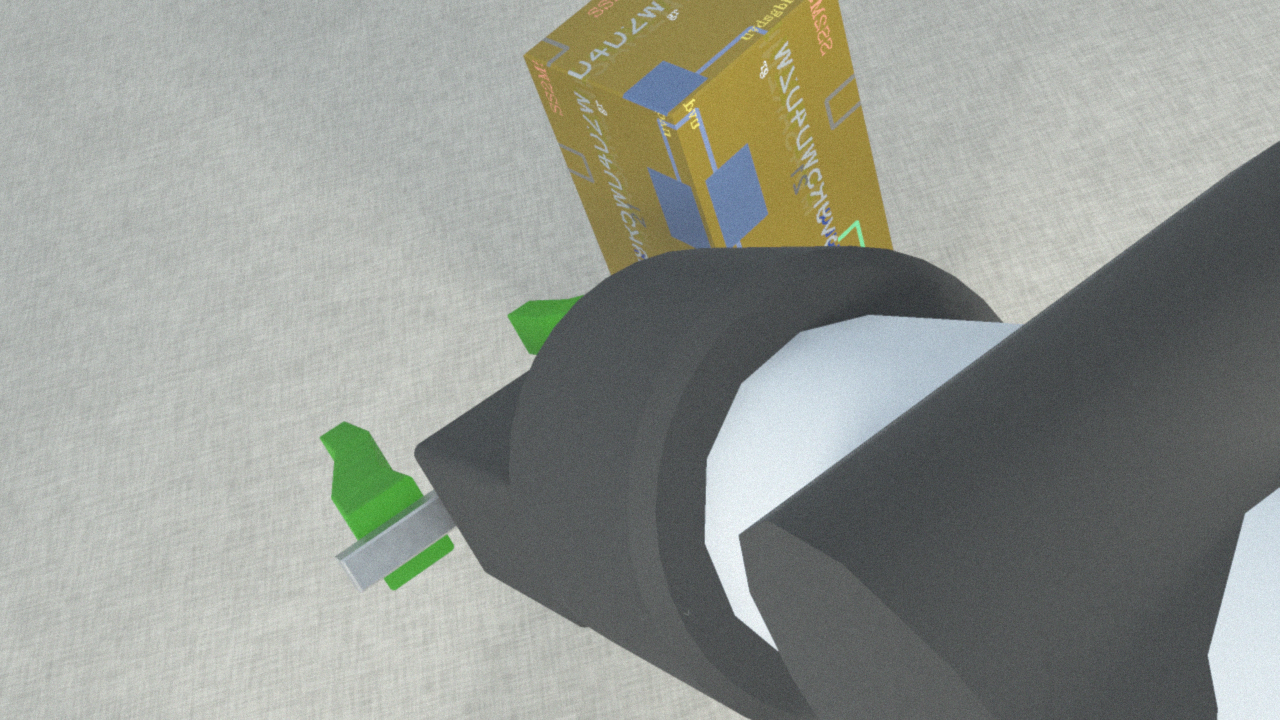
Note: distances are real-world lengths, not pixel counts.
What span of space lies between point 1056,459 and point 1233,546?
1.7cm

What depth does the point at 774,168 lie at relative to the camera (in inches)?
19.47

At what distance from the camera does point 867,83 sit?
2.436 feet

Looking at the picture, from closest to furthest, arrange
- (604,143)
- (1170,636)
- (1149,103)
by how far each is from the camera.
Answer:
(1170,636), (604,143), (1149,103)

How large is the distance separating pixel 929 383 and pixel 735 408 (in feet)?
0.133

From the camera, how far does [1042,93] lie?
0.704 m

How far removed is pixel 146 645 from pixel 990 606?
547mm

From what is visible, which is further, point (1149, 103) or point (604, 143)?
point (1149, 103)

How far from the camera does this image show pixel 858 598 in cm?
14.7

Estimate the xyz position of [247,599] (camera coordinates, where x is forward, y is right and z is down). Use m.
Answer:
(0.629, -0.155, 0.095)

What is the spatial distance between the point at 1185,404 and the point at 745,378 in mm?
87

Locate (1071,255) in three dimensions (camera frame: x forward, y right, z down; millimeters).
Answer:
(633, 172, -42)

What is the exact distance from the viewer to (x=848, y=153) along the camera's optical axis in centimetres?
51.8

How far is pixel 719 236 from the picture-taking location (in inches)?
19.25

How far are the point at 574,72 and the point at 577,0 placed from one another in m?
0.392

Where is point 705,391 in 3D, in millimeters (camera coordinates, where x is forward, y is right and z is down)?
(224, 9, 4)

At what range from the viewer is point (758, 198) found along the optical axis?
0.495 meters

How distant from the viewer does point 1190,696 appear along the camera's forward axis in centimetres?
13.3

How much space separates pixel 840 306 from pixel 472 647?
0.380m

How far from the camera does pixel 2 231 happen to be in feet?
2.821

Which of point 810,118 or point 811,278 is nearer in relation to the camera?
point 811,278

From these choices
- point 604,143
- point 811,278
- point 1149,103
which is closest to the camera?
point 811,278
